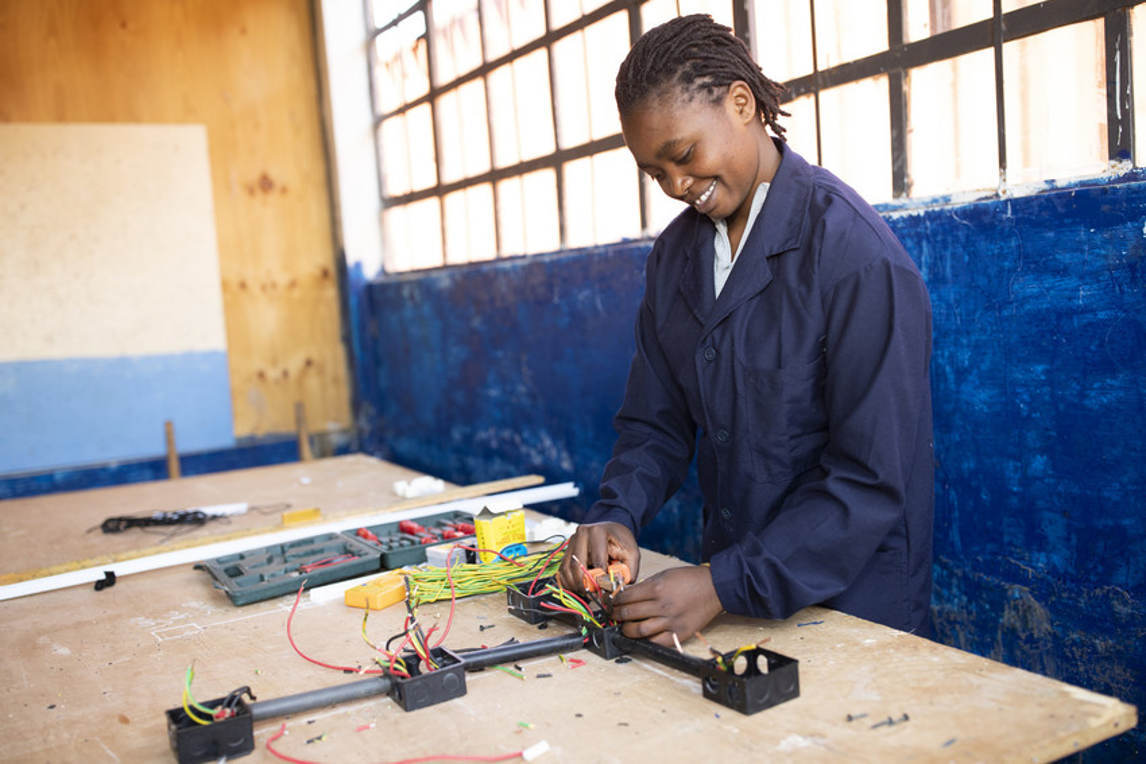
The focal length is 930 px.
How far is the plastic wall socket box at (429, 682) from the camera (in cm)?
119.5
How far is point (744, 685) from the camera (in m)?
1.11
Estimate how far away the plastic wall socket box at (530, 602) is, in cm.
150.6
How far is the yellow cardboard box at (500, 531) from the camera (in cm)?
184.3
